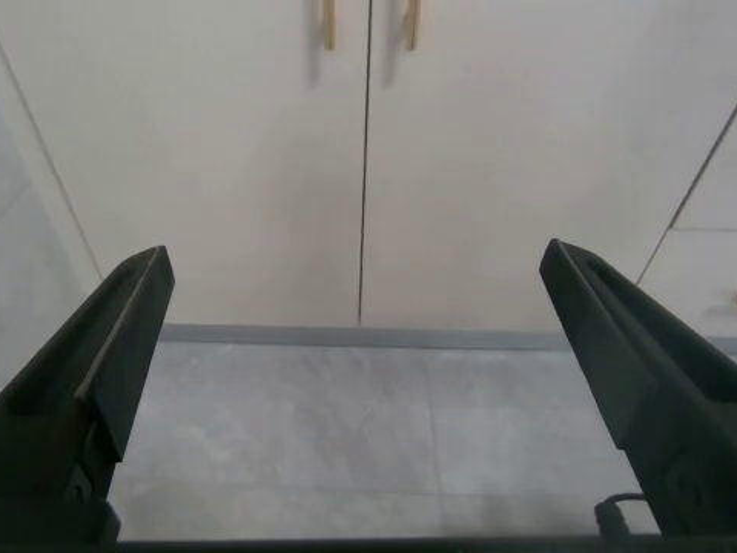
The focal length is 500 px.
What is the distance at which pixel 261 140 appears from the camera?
0.545 metres

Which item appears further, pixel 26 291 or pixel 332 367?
pixel 332 367

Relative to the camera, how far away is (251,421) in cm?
73.7

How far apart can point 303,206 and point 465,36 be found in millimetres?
255

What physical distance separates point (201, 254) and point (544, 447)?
559 mm

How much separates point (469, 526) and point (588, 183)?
457mm

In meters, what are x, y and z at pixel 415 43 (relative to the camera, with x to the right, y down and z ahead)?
(0.043, -0.220, 0.479)

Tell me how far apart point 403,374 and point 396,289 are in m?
0.167

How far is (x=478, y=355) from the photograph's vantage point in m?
0.835

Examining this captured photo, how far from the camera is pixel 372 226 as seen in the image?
0.632m

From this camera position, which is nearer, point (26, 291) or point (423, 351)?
point (26, 291)

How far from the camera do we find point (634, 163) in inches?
23.21

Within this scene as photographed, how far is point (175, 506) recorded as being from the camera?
651 millimetres

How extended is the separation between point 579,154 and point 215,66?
15.86 inches

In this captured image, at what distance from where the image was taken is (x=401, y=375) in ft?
2.629

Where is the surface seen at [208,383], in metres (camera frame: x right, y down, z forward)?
(-0.255, 0.169, 0.768)

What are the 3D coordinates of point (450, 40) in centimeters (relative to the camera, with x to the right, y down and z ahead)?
(7.6, -22.3, 48.3)

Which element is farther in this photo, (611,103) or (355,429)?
(355,429)

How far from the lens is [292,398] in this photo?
76.3cm

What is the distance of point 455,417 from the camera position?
76.6 cm

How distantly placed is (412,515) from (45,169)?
25.12 inches
